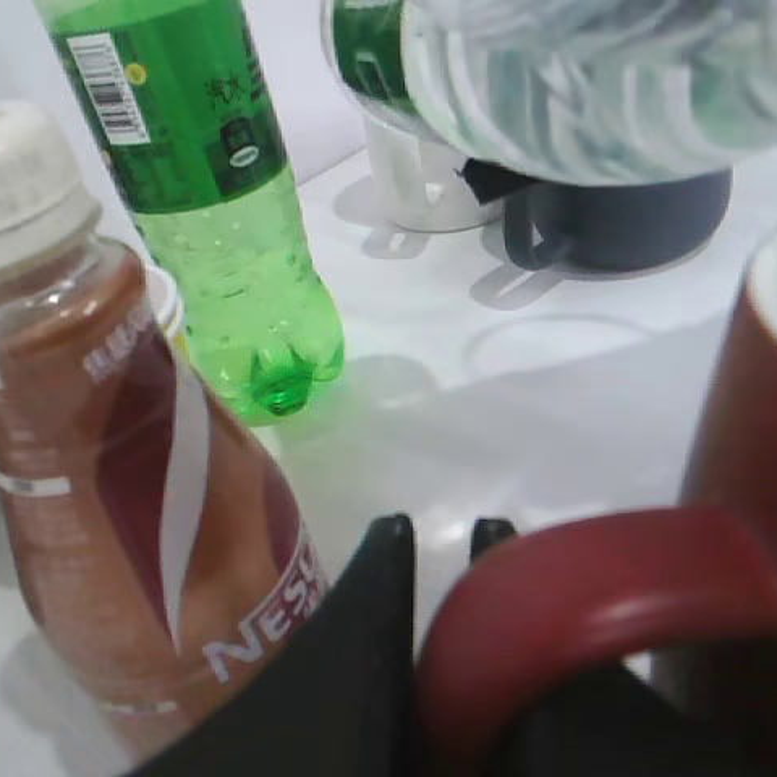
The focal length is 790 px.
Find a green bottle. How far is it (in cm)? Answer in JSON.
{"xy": [165, 72], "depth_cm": 23.9}
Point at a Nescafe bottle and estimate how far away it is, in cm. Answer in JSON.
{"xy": [169, 570], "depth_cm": 14.5}
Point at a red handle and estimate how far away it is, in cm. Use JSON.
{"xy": [572, 598], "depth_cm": 6.8}
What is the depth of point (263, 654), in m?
0.16
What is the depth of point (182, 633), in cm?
15.0
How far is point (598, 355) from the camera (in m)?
0.31
